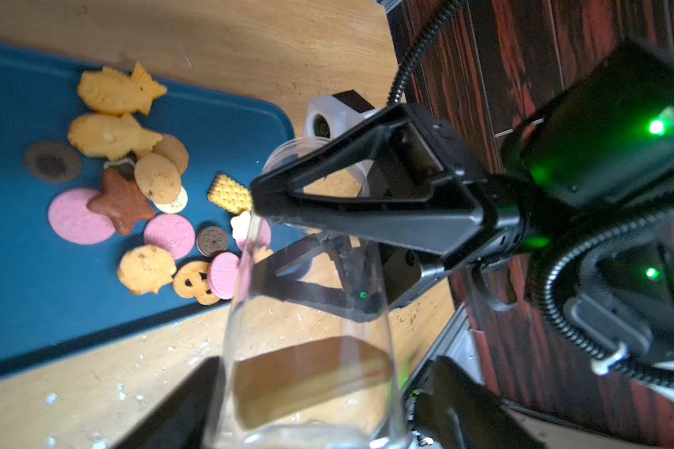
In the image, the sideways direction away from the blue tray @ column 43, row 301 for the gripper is right.
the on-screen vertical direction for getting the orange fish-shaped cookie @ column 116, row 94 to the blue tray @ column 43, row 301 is down
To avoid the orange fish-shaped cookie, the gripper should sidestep right.
